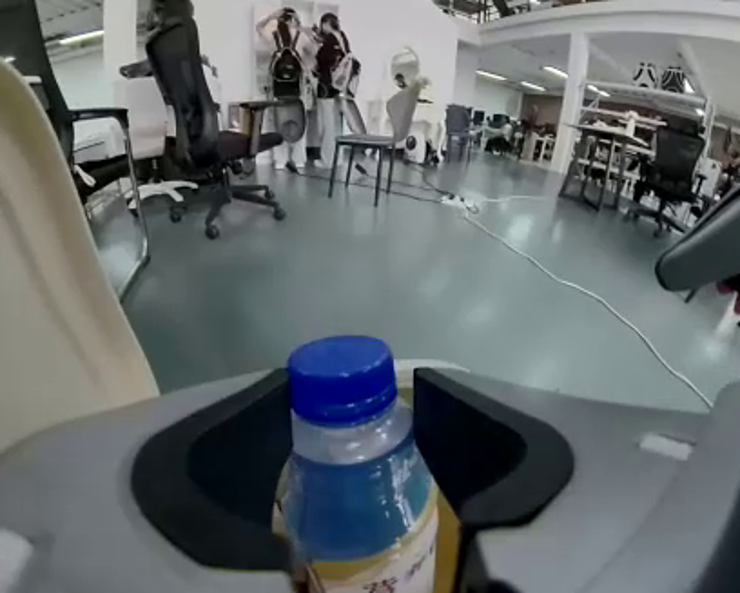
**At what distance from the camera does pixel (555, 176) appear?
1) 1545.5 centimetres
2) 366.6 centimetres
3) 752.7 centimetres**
2

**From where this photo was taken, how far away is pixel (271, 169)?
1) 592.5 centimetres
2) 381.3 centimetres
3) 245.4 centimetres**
3

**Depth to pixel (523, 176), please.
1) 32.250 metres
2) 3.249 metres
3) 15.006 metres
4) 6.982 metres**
2

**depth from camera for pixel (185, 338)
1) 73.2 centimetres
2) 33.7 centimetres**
1

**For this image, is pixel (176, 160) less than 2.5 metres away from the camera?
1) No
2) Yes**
2

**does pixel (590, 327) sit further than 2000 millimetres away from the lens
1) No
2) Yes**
1

